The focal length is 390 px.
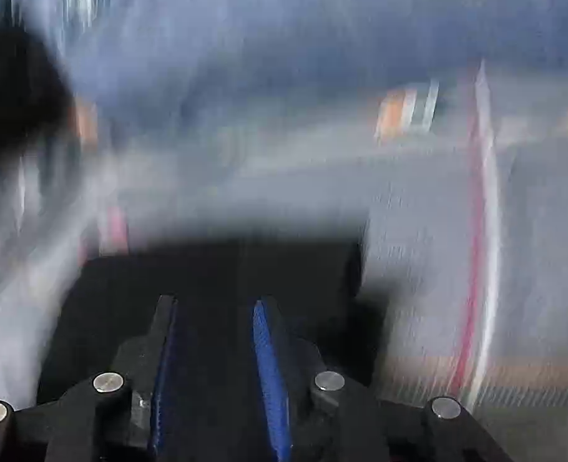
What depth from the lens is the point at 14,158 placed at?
19.62 inches

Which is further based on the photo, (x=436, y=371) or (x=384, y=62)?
(x=384, y=62)

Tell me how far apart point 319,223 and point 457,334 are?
0.13 meters

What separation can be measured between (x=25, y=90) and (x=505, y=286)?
2.233ft

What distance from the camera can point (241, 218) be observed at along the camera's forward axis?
12.11 inches

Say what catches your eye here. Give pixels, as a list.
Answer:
- black pants [220,273]

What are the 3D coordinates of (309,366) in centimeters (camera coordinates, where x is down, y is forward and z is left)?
(3.1, 8.5, -0.7)

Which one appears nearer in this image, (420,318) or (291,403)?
(291,403)

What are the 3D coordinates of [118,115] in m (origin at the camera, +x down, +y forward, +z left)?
(-0.195, 0.582, 0.274)

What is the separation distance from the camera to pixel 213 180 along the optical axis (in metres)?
0.37

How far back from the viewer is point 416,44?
39.3cm

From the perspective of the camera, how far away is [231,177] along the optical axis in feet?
1.18

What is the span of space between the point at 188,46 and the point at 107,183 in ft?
0.73

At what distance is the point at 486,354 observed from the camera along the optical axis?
0.16 meters

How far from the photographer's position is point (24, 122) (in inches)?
20.03

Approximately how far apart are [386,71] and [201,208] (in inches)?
10.87

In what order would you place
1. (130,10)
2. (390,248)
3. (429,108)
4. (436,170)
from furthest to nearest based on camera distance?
(130,10) → (429,108) → (436,170) → (390,248)

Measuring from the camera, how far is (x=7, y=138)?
0.49 m
